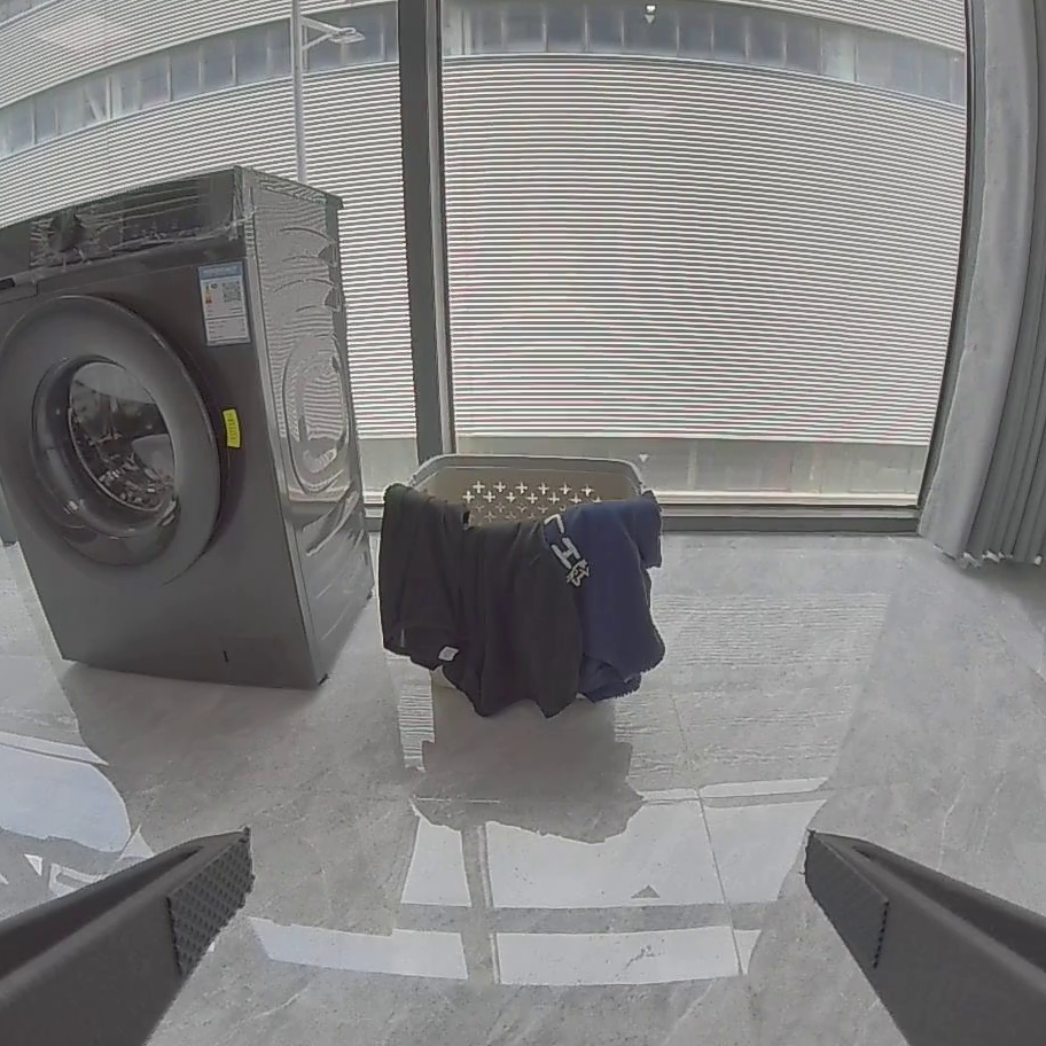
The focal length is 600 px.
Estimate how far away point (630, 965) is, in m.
0.567
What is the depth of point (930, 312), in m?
1.410
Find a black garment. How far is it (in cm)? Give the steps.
Position in the image: (477, 599)
Opposite edges: (379, 595), (577, 611)
Span in the image = sqrt((577 - 379)^2 + (611 - 595)^2) = 199 px
True span ≈ 29.5 cm
Distance = focal length * true span / span in the image = 600 * 29.5 / 199 = 88.9 cm
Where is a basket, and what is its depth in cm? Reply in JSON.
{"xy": [507, 489], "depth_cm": 109.6}
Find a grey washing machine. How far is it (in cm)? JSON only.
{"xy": [156, 349], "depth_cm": 72.4}
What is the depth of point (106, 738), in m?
0.882
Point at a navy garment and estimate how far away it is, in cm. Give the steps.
Position in the image: (607, 544)
Opposite edges: (600, 503), (637, 686)
Span in the image = sqrt((637 - 600)^2 + (686 - 503)^2) = 187 px
True span ≈ 27.6 cm
Distance = focal length * true span / span in the image = 600 * 27.6 / 187 = 88.6 cm
